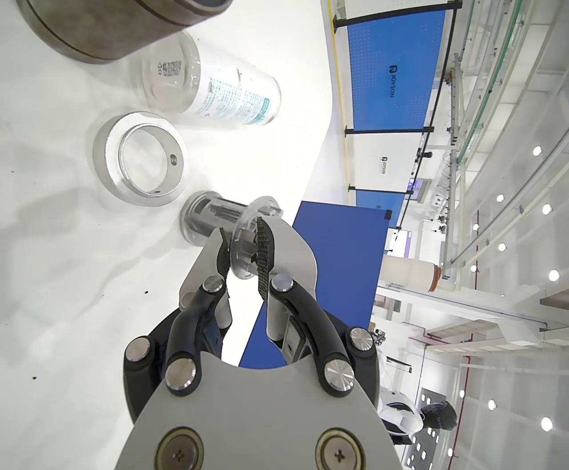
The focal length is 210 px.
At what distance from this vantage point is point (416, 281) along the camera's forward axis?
0.524 metres

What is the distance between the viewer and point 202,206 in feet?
0.551

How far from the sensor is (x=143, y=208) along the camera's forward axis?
0.462 ft

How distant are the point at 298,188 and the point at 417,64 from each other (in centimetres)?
300.8

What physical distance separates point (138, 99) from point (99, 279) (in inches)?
4.31

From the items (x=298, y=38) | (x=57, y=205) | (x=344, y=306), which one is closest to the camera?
(x=57, y=205)

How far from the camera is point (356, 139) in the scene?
339.1cm

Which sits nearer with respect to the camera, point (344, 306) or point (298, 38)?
point (298, 38)

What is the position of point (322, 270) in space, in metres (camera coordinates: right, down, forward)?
(0.130, 0.109, 0.556)

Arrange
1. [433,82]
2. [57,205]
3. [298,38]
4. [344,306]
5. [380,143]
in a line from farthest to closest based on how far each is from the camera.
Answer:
[380,143] > [433,82] > [344,306] > [298,38] > [57,205]

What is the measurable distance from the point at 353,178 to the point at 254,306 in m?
4.376

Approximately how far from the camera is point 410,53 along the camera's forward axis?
212.9cm

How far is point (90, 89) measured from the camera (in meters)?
0.104

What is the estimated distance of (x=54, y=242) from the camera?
0.338 feet

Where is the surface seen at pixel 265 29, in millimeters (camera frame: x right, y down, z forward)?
(-7, -208, 212)

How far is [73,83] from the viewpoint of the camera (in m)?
0.097

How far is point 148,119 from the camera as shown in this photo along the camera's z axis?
12.7 centimetres

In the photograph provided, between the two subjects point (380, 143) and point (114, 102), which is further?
point (380, 143)

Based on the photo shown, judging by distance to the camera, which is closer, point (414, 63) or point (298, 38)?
point (298, 38)

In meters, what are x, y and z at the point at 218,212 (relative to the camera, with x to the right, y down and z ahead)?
(-0.039, -0.011, 0.156)

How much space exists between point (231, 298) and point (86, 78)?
8.56 inches

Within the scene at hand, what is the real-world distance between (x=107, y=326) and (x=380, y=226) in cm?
59.1

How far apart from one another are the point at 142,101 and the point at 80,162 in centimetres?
5.2
